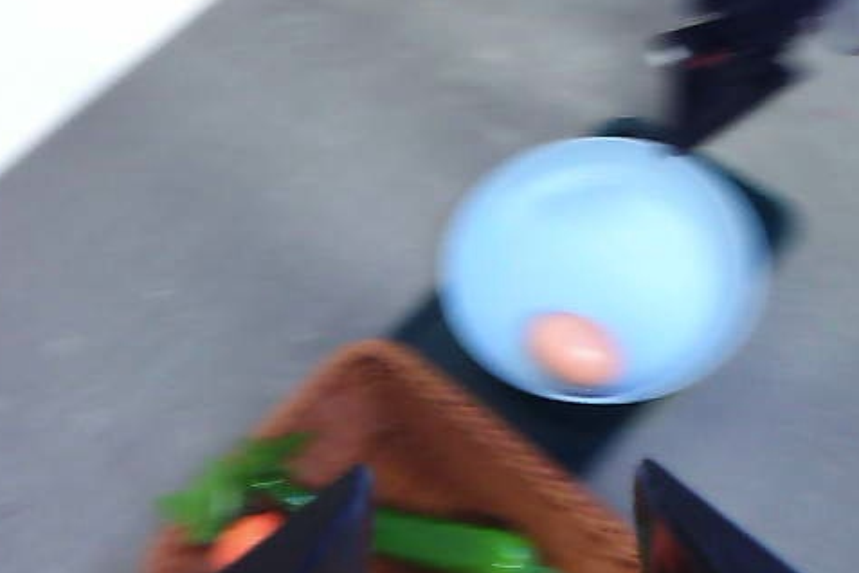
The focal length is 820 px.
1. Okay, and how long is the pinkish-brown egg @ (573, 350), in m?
About 0.065 m, I think.
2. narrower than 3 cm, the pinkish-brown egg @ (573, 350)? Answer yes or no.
No.
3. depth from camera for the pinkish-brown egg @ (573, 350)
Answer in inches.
19.7 in, roughly.
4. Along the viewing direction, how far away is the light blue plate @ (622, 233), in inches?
22.8 in from the camera.
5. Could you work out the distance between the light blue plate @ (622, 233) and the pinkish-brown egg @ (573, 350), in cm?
Roughly 11.8 cm.
